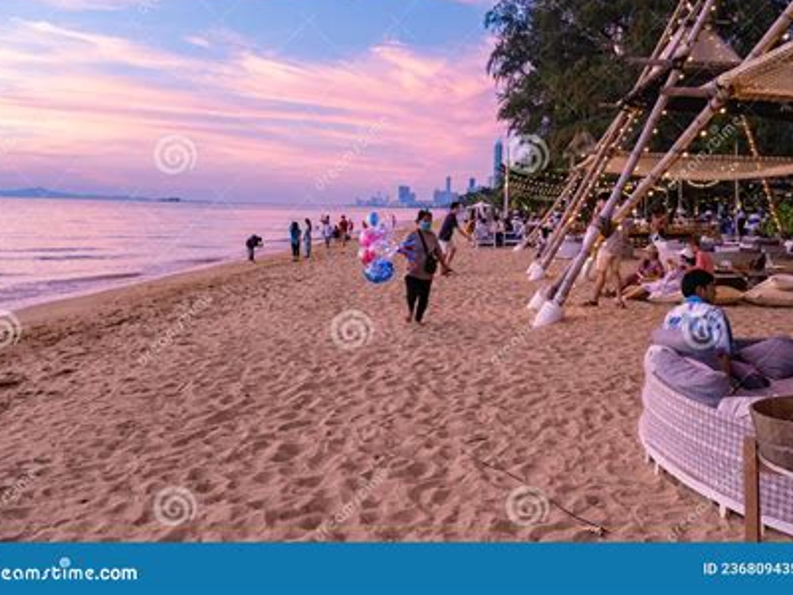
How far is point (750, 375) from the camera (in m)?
5.05
